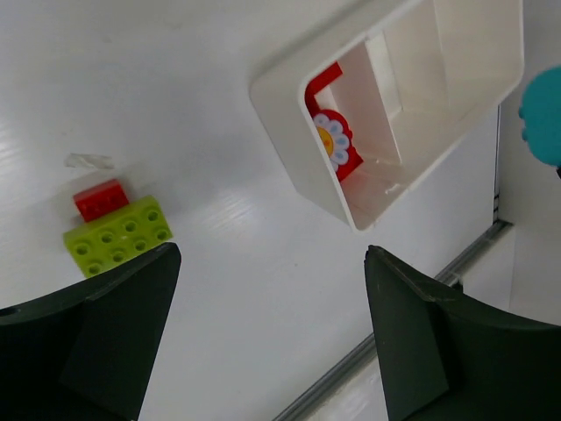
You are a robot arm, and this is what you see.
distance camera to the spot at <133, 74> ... 9.5 inches
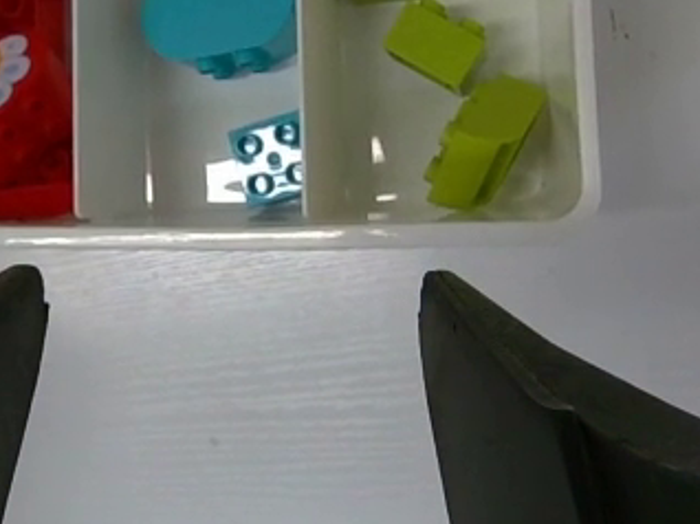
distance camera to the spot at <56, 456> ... 15.4 inches
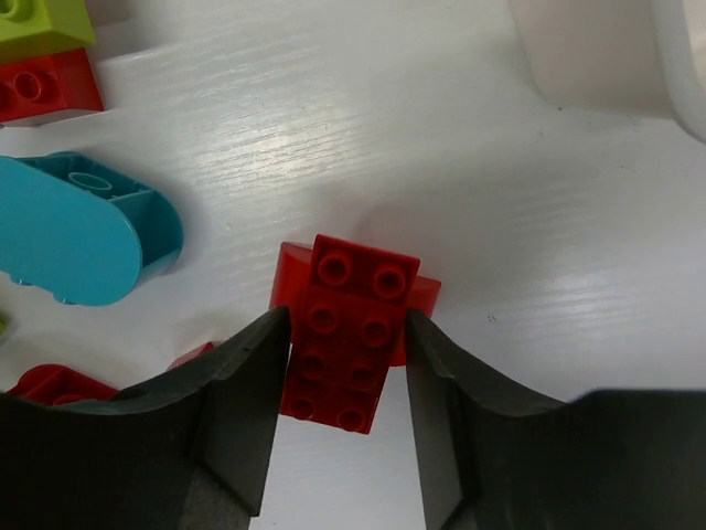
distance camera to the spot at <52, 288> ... 5.6 inches
